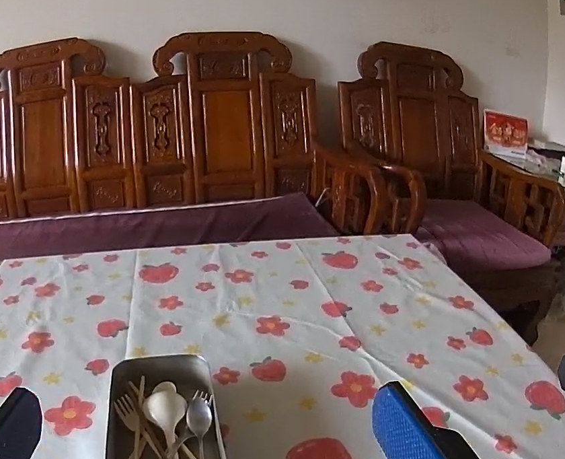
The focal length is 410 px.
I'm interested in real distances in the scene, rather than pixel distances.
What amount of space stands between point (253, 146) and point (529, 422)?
1.298 m

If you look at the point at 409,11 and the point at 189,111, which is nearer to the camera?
the point at 189,111

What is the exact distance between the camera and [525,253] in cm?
122.4

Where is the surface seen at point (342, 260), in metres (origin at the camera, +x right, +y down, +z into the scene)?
(0.131, 0.066, 0.889)

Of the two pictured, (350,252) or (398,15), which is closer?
(350,252)

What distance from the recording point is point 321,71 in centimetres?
159.2

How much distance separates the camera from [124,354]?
56.0cm

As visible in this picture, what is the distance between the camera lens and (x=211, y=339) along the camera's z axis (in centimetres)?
61.1

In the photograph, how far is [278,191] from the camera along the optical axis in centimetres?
159.0

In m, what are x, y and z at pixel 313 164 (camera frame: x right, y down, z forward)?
(0.124, -0.250, 1.589)

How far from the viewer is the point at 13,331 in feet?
1.883

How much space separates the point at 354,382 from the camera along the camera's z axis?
1.785ft

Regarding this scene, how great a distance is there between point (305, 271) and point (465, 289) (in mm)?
344

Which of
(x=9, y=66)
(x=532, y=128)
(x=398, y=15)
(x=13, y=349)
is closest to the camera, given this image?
(x=13, y=349)

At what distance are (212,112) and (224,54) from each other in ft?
0.751

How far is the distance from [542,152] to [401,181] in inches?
42.19

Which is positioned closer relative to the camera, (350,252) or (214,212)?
(350,252)

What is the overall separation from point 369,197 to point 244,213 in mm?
438

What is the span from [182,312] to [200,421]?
26.8 cm

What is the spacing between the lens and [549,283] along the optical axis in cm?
130.5

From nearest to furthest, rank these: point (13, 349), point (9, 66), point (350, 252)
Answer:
1. point (13, 349)
2. point (350, 252)
3. point (9, 66)

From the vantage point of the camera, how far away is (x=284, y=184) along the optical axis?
158.8cm

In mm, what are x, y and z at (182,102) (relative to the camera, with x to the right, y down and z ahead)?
(-354, -476, 1455)
